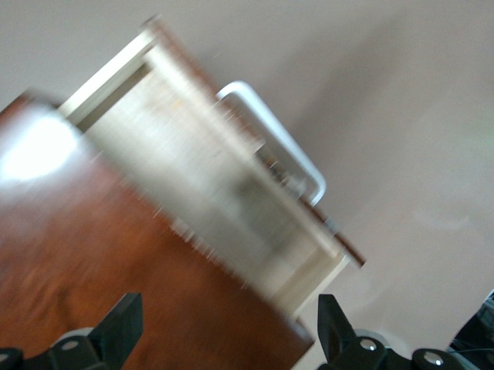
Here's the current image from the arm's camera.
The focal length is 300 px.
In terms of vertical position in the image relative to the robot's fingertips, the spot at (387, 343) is further down.
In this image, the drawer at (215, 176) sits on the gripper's left.
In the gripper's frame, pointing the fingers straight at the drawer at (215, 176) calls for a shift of 3 centimetres left and 6 centimetres up.
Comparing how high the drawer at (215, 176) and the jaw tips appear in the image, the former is higher.
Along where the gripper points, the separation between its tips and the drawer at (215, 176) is 19 centimetres.
